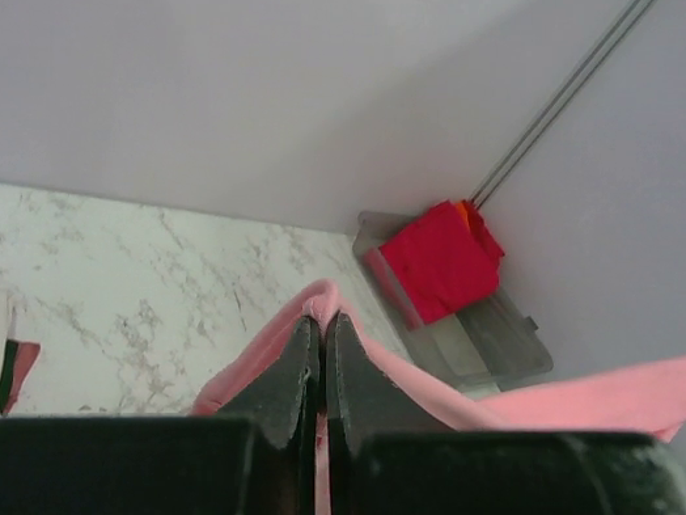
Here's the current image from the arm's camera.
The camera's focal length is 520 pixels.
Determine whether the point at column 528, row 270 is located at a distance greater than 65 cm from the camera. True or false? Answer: true
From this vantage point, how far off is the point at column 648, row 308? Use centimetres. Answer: It's 89.5 cm away.
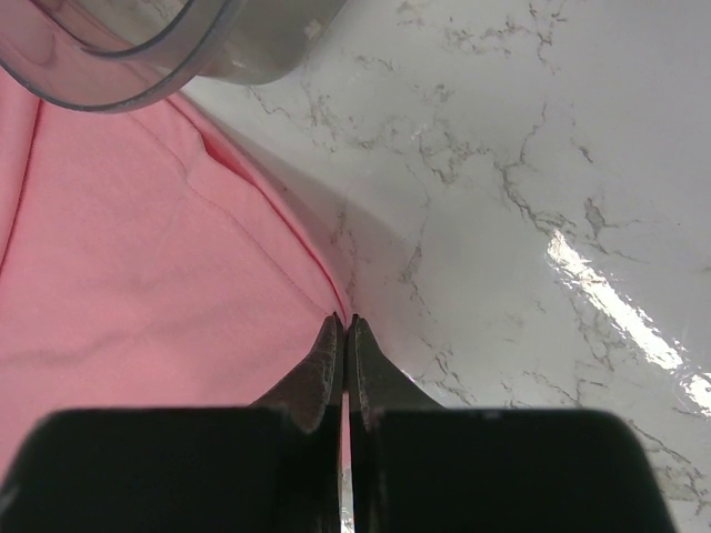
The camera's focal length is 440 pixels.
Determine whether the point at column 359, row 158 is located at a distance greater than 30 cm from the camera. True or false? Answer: false
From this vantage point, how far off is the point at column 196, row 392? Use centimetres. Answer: It's 20.8 cm away.
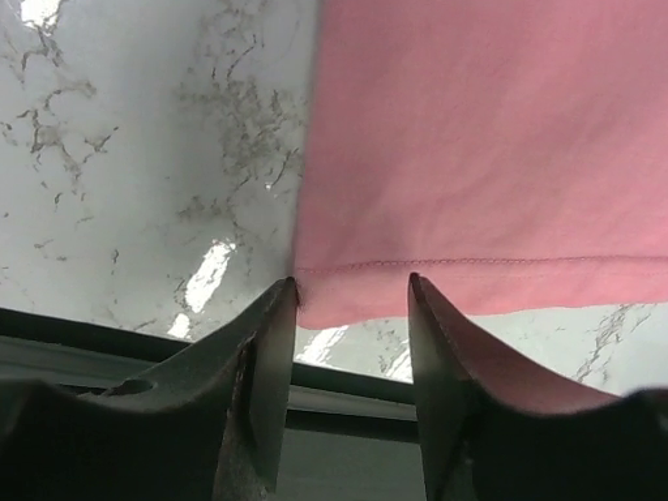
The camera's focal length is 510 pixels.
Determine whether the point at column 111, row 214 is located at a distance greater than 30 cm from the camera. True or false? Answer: false
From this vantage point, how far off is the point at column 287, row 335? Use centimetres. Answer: It's 13.0 cm away.
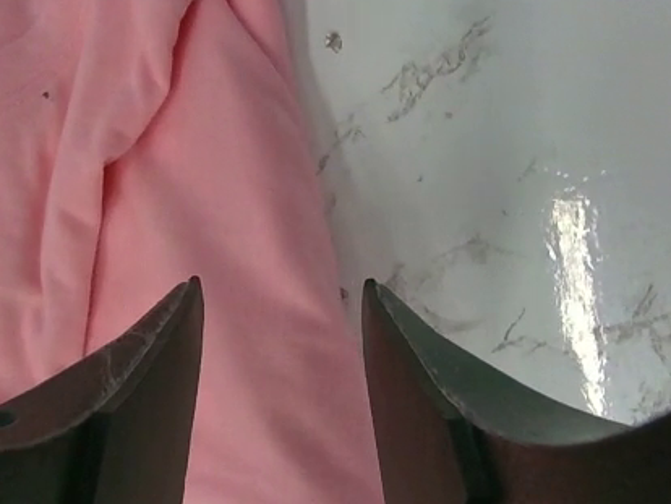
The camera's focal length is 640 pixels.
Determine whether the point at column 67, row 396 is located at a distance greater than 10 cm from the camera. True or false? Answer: false
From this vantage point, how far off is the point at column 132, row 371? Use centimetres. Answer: It's 9.2 cm away.
